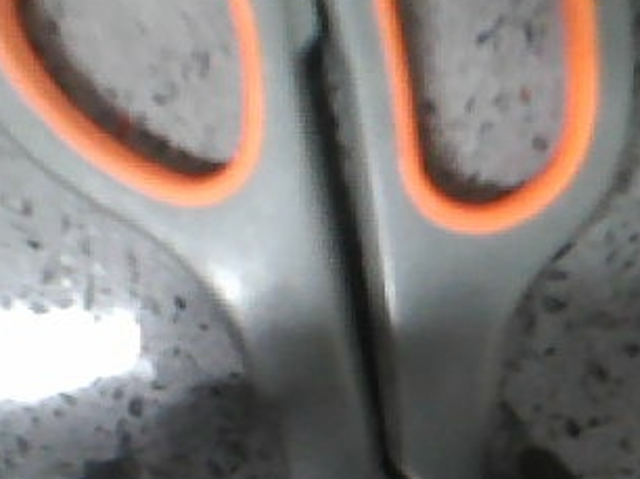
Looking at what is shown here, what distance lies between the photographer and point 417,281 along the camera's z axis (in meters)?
0.121

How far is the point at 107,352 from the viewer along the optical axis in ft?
0.437

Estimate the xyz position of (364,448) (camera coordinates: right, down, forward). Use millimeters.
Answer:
(5, 25, 124)

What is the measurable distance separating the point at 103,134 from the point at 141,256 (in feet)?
0.058

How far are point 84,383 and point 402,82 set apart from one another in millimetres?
57

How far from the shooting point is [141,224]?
0.398 feet

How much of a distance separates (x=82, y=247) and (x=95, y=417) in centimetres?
2.2

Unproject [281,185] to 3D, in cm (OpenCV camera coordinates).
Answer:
(-0.5, -0.6, 12.0)

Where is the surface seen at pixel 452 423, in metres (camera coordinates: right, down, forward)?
(0.016, 0.022, 0.123)

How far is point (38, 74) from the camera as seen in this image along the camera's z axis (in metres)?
0.124

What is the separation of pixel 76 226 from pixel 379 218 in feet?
0.131

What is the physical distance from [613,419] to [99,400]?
0.220 ft

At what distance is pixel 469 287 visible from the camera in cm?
12.1

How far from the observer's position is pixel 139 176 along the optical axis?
12.1cm

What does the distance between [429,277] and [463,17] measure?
0.033 metres

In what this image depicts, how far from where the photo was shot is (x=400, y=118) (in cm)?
12.0

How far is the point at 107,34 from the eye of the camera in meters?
0.128

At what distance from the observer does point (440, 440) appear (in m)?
0.124
